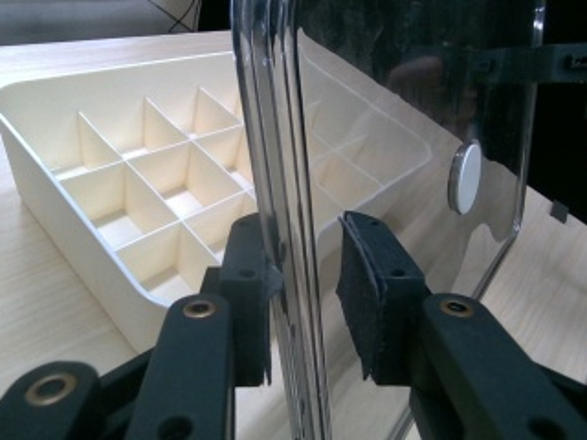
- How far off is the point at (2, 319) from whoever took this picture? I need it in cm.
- It's 21.4 cm away.
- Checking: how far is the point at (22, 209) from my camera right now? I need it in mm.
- The point at (22, 209) sits about 266 mm away.
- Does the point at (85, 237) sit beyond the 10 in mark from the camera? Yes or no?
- No
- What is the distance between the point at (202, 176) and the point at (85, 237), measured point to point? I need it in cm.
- That's roughly 12.5 cm.
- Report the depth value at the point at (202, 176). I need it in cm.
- Maybe 30.7 cm.
